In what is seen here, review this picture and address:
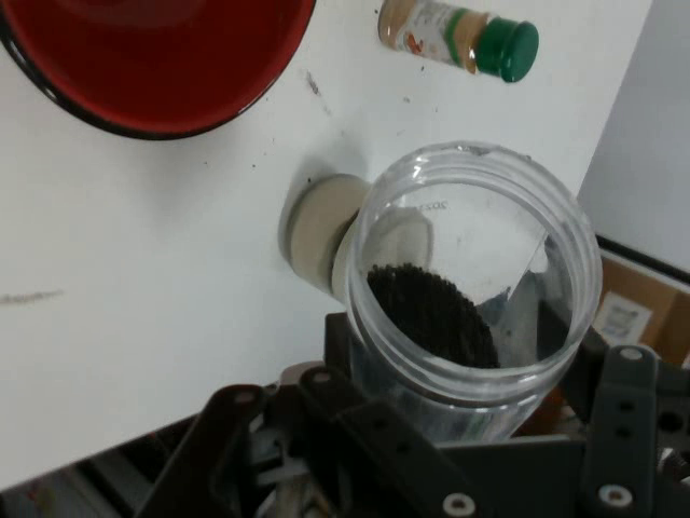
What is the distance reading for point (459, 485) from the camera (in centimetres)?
9.6

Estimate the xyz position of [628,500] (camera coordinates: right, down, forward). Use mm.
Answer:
(41, 35, 95)

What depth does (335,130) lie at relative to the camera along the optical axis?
45.3 cm

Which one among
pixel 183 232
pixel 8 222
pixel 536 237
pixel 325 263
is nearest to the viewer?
pixel 536 237

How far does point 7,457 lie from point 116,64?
22.3cm

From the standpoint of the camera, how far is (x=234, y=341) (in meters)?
0.47

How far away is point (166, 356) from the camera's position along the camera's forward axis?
1.376 ft

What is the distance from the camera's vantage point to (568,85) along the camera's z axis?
718 mm

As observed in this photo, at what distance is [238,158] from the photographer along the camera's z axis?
395 mm

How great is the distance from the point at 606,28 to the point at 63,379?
0.66m

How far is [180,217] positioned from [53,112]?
98 millimetres

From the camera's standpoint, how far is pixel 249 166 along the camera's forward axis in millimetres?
405

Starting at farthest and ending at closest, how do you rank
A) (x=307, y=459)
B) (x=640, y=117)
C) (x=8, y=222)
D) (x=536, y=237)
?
1. (x=640, y=117)
2. (x=8, y=222)
3. (x=536, y=237)
4. (x=307, y=459)

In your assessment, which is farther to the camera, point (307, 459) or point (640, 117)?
point (640, 117)

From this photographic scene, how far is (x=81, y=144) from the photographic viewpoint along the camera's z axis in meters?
0.32

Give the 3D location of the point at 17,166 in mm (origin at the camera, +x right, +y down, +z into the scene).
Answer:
(-148, -42, 297)

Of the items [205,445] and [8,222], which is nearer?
[205,445]

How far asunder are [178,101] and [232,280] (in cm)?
17.2

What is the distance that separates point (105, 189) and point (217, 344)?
0.506 ft

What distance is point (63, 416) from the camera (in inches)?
14.79

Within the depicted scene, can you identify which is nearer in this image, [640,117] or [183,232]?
[183,232]

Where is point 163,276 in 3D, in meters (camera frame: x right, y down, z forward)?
(-0.109, 0.011, 0.389)

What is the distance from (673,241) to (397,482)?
3.511ft
